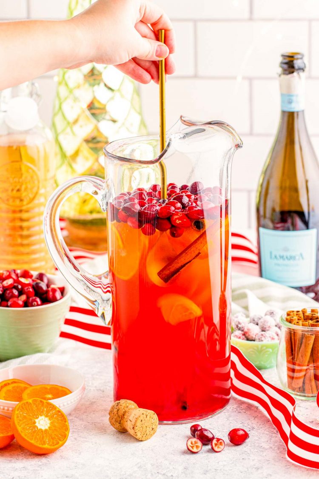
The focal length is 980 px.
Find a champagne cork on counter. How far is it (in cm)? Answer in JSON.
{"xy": [133, 420], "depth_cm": 90.7}
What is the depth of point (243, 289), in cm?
122.7
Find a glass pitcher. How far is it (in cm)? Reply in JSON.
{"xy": [161, 268], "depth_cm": 92.6}
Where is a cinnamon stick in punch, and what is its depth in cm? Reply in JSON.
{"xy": [186, 255], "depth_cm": 92.4}
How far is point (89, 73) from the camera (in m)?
1.427
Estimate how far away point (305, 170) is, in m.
1.349
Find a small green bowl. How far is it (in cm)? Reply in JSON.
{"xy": [258, 352], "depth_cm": 106.3}
